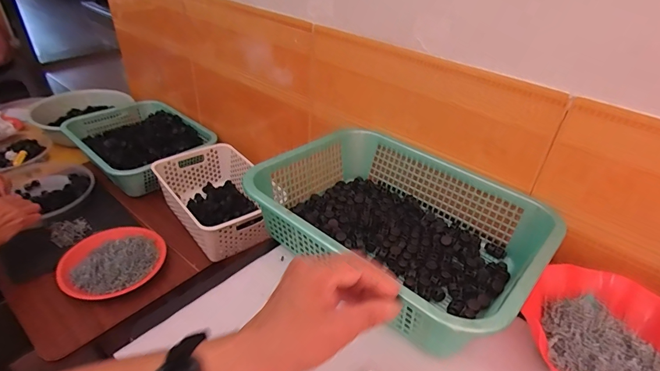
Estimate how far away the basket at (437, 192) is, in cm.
56.4
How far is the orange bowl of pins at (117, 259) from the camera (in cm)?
80.5
